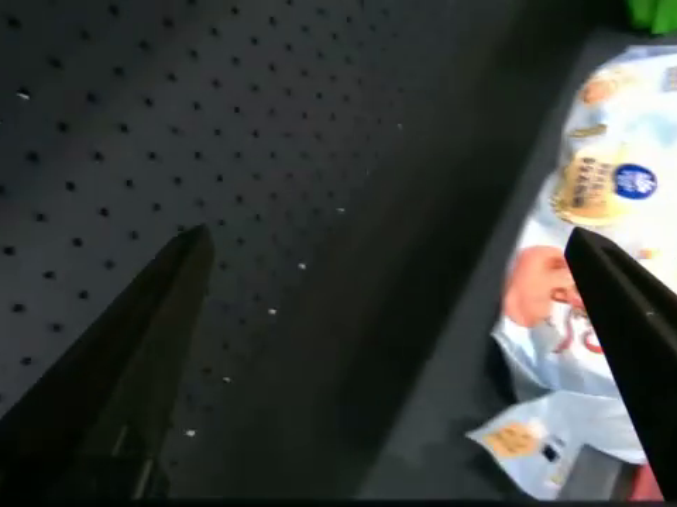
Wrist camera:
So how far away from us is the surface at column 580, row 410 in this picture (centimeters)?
Maybe 19.4 centimeters.

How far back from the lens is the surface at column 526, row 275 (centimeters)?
I'd estimate 22.6 centimeters.

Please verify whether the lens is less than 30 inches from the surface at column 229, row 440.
Yes

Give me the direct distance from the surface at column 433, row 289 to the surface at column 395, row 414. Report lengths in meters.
Best guess: 0.107 meters.

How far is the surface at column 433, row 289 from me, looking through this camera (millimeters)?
Estimated at 383 millimeters.

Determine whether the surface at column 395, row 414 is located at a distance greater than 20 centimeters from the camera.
Yes

